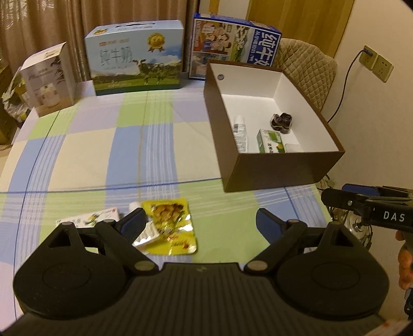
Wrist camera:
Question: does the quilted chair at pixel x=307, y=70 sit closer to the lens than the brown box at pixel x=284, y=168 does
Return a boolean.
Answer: false

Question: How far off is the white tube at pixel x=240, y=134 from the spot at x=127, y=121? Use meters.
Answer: approx 0.285 meters

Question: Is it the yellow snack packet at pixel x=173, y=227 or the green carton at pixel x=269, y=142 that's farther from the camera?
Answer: That's the green carton.

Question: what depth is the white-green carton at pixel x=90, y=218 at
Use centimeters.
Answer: Around 27.7 centimeters.

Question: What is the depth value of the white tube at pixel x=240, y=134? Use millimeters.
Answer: Roughly 448 millimeters from the viewpoint.

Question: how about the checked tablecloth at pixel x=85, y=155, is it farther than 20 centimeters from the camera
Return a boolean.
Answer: true

